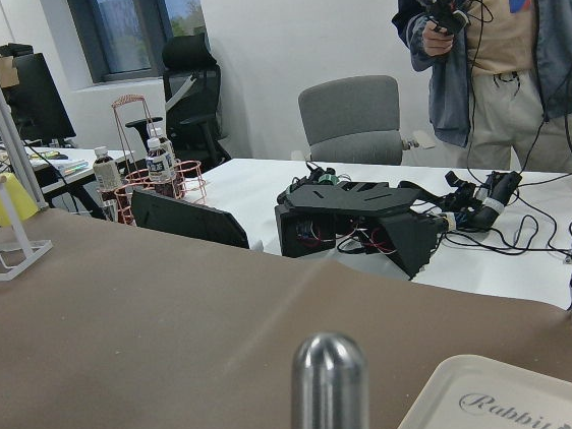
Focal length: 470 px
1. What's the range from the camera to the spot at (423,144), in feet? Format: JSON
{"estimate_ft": 6.4}
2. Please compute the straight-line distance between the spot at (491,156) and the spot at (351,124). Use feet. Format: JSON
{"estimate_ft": 2.6}
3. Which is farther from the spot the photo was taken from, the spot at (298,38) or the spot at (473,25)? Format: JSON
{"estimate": "spot at (298,38)"}
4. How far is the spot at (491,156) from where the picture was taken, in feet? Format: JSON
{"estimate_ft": 4.7}
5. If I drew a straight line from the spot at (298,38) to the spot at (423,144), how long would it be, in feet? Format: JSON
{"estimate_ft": 3.7}
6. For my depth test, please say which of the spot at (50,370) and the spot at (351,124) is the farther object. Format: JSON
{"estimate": "spot at (351,124)"}
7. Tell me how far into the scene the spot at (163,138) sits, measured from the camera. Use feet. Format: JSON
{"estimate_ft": 4.1}
